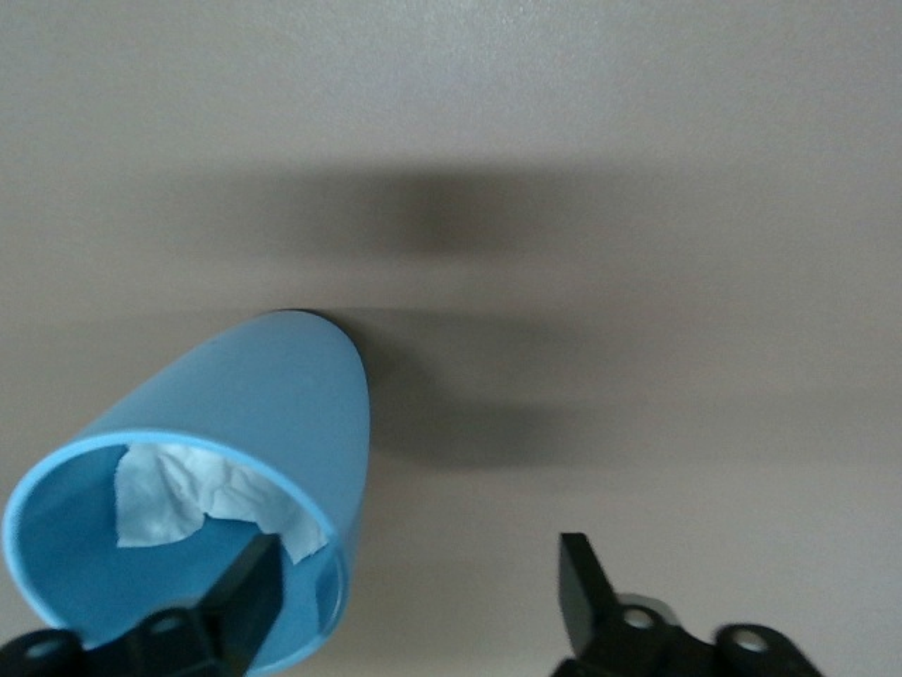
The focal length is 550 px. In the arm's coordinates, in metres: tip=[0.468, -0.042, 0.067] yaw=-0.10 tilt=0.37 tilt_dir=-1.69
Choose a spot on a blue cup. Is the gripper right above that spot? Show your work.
Blue cup: pixel (268, 395)
Where the gripper would land: (431, 417)
Error right in the image ≈ -0.036 m
Error up in the image ≈ 0.057 m
Image right, in the arm's axes = (cos(yaw), sin(yaw)) = (cos(-0.10), sin(-0.10)) = (0.995, -0.100)
Image up, in the arm's axes = (-sin(yaw), cos(yaw)) = (0.100, 0.995)
Move = error right · image right + error up · image up = -0.036 · (0.995, -0.100) + 0.057 · (0.100, 0.995) = (-0.030, 0.060) m
Target = tip + move = (0.468, -0.042) + (-0.030, 0.060) = (0.438, 0.018) m
Distance to move = √((-0.030)² + 0.060²) = 0.067 m
Lined up (within 0.02 m)? 0.067 ≥ 0.02, so no
